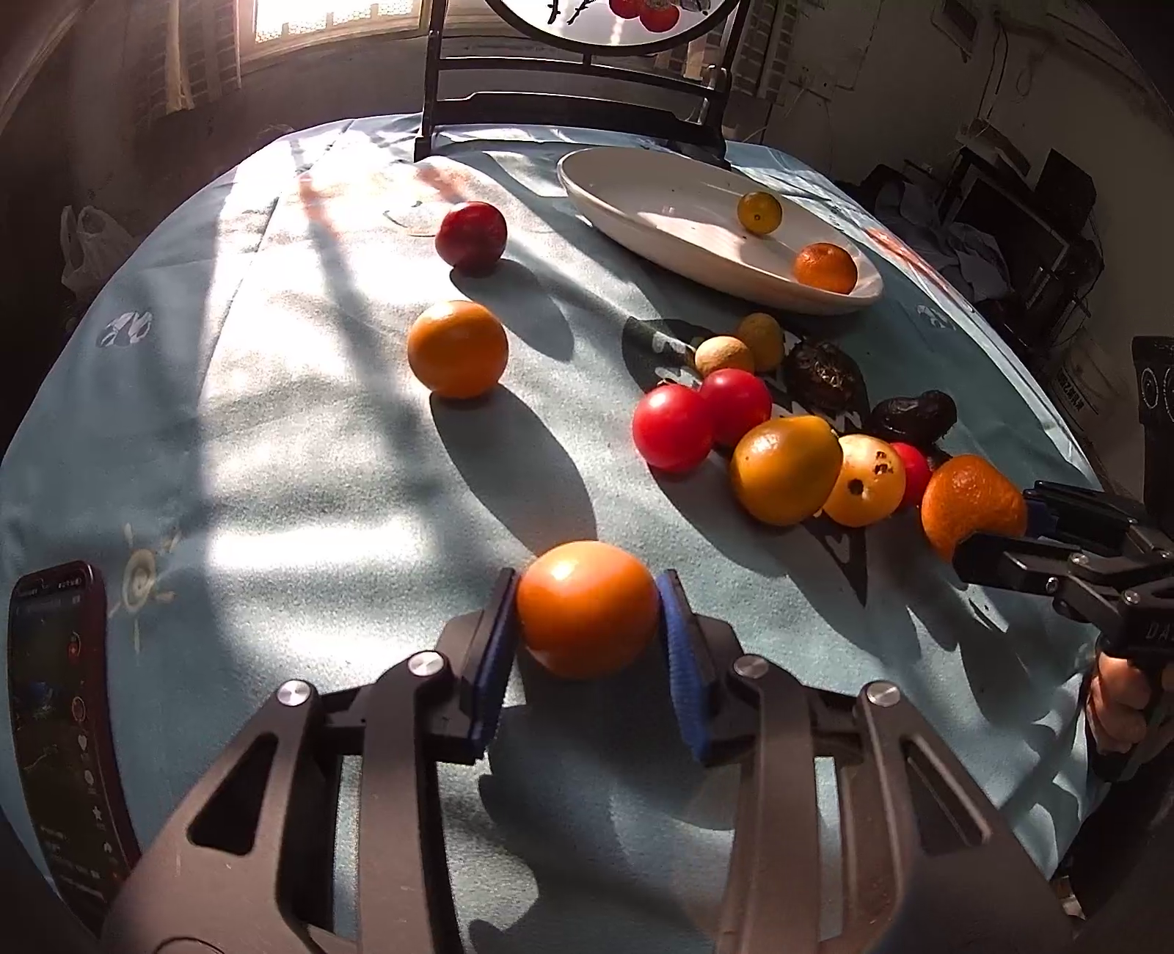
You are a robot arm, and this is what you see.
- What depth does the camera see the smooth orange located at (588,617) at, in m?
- Roughly 0.096 m.
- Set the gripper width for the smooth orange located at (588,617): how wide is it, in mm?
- Roughly 34 mm.
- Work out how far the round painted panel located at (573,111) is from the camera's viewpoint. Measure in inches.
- Roughly 15.9 in.
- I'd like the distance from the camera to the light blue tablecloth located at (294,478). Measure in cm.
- Roughly 13.4 cm.
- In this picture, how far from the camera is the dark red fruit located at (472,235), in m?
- Roughly 0.208 m.
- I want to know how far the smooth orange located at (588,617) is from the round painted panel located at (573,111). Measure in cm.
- Roughly 54.1 cm.
